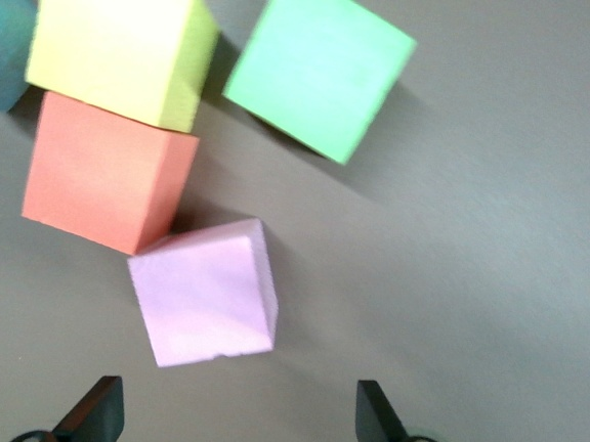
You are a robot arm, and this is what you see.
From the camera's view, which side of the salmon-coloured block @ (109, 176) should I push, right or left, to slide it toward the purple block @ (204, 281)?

left

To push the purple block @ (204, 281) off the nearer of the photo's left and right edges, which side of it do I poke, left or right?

right

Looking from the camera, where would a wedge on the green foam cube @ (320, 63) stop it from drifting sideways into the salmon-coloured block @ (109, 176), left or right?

left

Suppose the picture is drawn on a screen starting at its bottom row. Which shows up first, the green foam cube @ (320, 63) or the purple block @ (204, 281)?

the purple block

